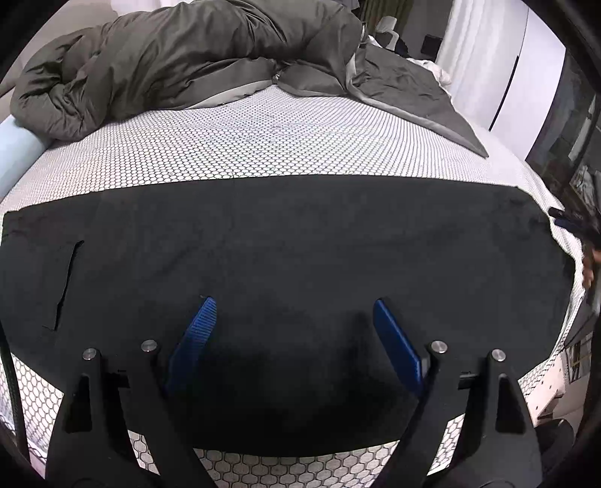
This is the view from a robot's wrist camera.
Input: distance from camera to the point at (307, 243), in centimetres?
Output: 19.6 cm.
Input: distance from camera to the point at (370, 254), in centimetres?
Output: 19.1 cm.
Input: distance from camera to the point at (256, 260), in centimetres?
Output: 18.0 cm.
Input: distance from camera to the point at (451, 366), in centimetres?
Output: 5.5 cm.
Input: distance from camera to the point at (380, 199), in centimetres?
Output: 25.2 cm.
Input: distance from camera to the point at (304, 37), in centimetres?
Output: 57.2 cm.
